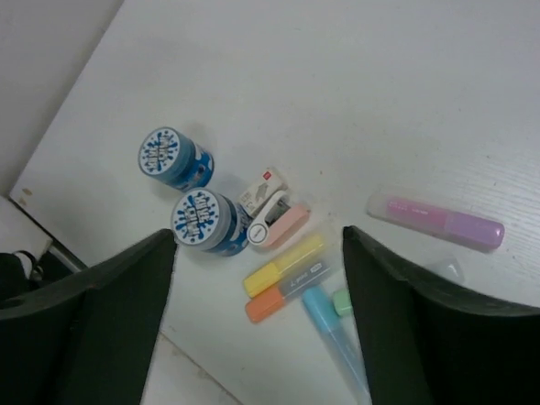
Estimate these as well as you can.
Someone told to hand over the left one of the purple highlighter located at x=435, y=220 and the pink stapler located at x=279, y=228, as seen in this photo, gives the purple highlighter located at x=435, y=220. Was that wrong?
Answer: yes
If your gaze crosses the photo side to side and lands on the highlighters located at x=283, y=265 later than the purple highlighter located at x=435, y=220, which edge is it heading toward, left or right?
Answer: left
